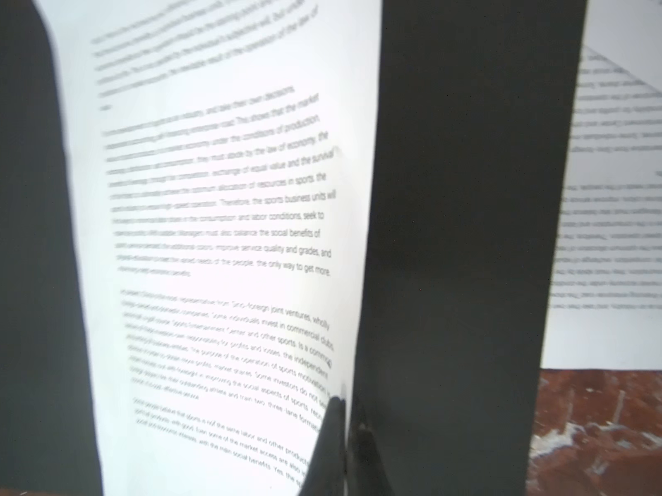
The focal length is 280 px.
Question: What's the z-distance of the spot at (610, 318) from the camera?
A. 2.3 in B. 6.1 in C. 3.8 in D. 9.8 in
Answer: B. 6.1 in

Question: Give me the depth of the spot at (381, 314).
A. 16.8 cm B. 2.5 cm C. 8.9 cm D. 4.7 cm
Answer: A. 16.8 cm

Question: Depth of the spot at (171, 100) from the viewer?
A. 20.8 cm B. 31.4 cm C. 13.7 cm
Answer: C. 13.7 cm

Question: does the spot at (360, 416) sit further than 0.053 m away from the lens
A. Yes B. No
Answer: A. Yes

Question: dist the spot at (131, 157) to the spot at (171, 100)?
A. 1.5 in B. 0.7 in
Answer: A. 1.5 in

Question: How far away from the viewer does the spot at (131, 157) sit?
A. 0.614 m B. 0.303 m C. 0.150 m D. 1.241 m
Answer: C. 0.150 m

